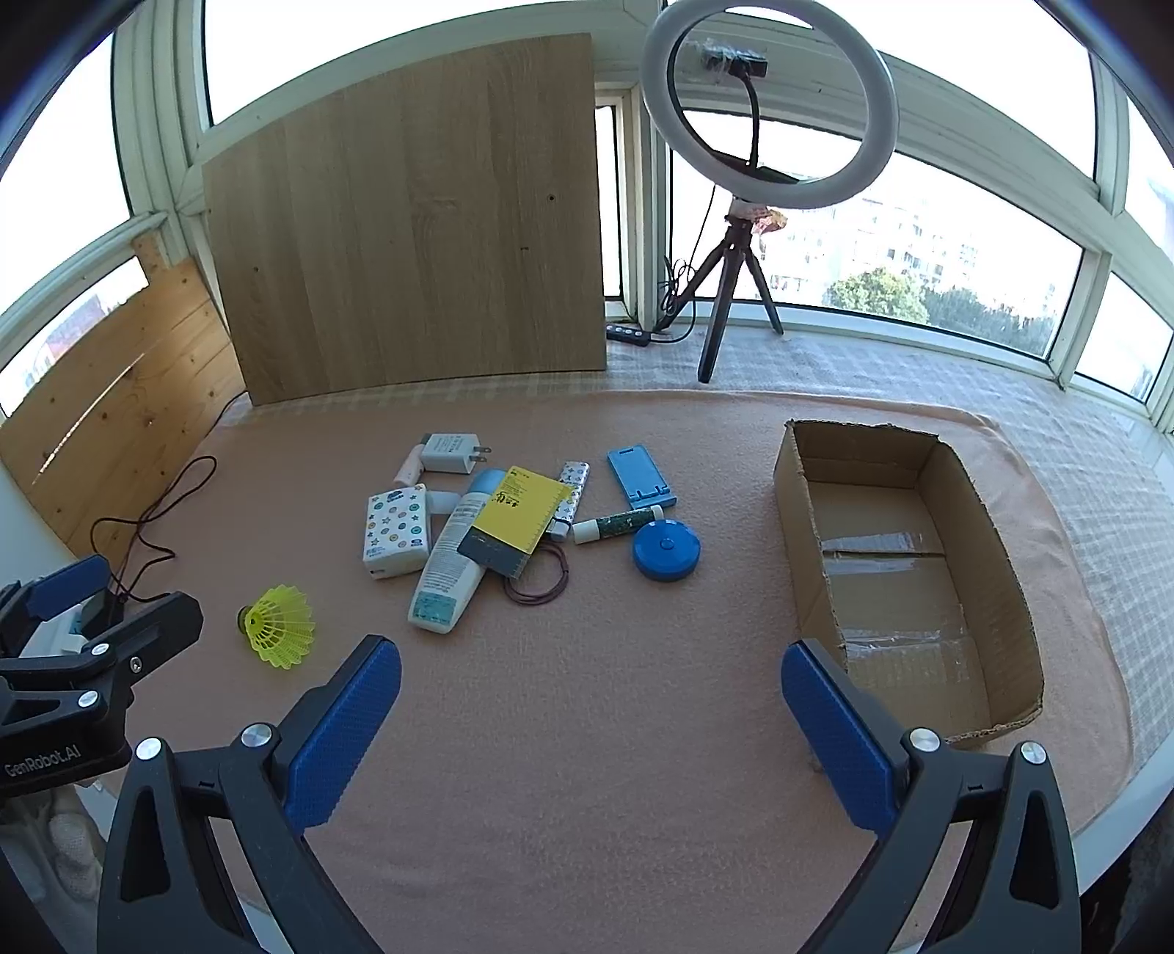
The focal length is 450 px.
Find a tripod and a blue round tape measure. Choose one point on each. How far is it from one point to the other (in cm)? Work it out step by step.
Tripod: at (735, 240), depth ≈ 42.7 cm
Blue round tape measure: at (667, 551), depth ≈ 32.2 cm
Difference in the image plane ≈ 35.1 cm
Depth difference = 42.7 - 32.2 = 10.5 cm
Total distance = √(difference in the image plane² + depth difference²) = √(35.1² + 10.5²) = 36.6 cm
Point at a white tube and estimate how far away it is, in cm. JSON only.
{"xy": [448, 561], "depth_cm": 31.3}
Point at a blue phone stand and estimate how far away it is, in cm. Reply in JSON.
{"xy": [637, 478], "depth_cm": 38.4}
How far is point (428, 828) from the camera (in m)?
0.210
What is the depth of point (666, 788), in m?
0.224
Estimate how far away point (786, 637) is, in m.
0.282
